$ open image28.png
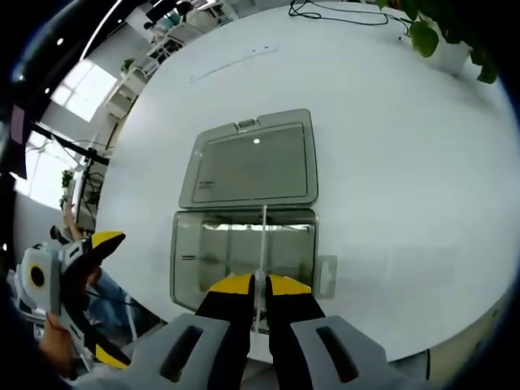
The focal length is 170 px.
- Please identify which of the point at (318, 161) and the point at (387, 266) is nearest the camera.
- That would be the point at (387, 266).
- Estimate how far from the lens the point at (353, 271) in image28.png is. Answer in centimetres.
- Around 14.3 cm.
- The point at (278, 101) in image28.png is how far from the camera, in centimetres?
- I'd estimate 23.2 cm.
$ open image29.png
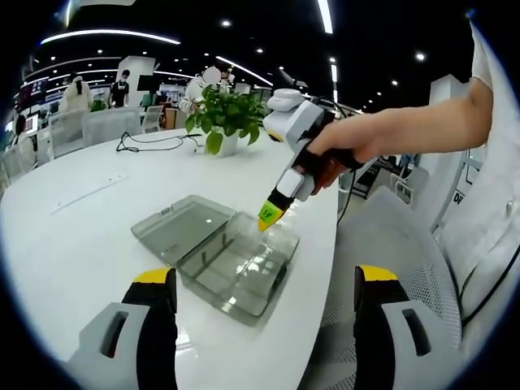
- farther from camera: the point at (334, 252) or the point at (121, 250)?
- My answer is the point at (334, 252).
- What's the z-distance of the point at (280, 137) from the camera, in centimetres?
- Depth: 22.2 cm.
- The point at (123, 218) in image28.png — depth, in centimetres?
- Around 33.1 cm.
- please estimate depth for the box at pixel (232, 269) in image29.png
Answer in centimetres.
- The camera is 23.6 cm from the box at pixel (232, 269) in image29.png.
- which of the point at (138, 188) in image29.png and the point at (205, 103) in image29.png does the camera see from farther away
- The point at (205, 103) in image29.png lies farther out.
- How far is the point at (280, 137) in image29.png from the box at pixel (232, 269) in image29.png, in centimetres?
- Roughly 20.1 cm in a straight line.
